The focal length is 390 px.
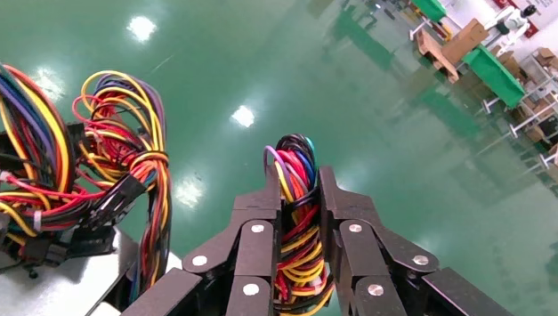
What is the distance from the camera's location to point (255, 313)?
0.081 m

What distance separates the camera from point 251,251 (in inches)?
4.03

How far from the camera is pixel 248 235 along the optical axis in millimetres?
109

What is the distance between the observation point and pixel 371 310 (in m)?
0.081

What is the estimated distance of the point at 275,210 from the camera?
125mm

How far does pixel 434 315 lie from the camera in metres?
0.092

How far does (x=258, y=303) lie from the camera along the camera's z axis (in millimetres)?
84

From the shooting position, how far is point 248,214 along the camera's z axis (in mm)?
123
